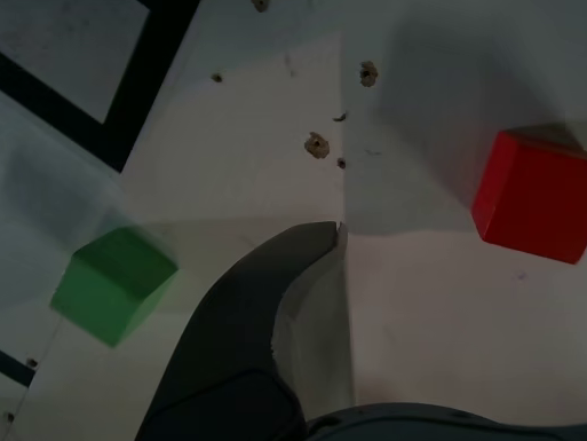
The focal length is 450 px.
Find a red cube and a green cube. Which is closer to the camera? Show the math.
Red cube: at (545, 194), depth ≈ 16.5 cm
Green cube: at (114, 281), depth ≈ 21.8 cm
Comparison: 16.5 < 21.8
Closer to the camera: red cube
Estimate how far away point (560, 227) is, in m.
0.170
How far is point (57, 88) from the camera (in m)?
0.219
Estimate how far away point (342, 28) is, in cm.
18.9
